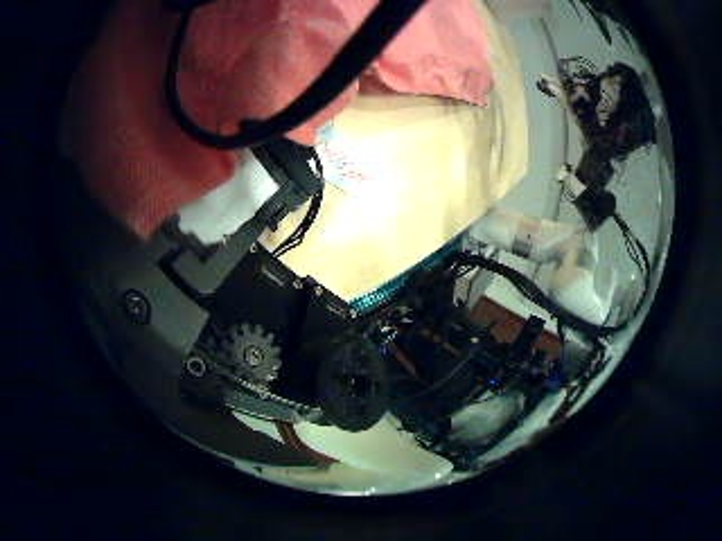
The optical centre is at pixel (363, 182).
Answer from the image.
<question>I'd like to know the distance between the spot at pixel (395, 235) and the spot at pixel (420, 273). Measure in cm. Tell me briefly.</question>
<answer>Just about 19.5 cm.</answer>
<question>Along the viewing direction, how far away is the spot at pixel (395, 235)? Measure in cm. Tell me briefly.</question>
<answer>Looks like 20.6 cm.</answer>
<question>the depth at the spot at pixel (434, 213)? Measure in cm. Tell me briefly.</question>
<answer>Estimated at 23.5 cm.</answer>
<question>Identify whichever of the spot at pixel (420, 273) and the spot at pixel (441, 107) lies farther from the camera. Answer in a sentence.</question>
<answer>The spot at pixel (420, 273) is deeper.</answer>
